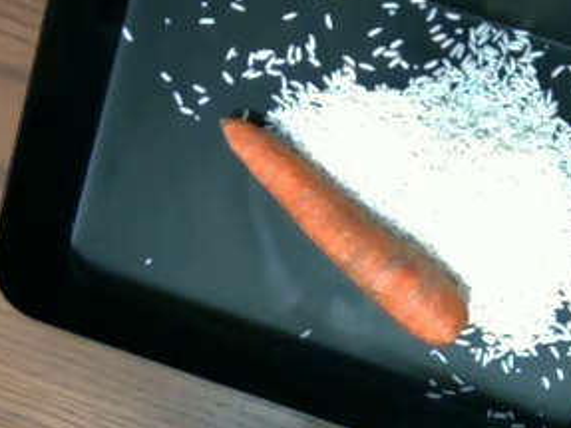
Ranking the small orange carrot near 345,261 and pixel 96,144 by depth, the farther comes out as pixel 96,144.
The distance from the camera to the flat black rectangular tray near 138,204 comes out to 313 millimetres.
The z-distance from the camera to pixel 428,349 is 284 millimetres.
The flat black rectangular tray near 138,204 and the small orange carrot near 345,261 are 104 millimetres apart.
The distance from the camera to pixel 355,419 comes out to 273 millimetres.
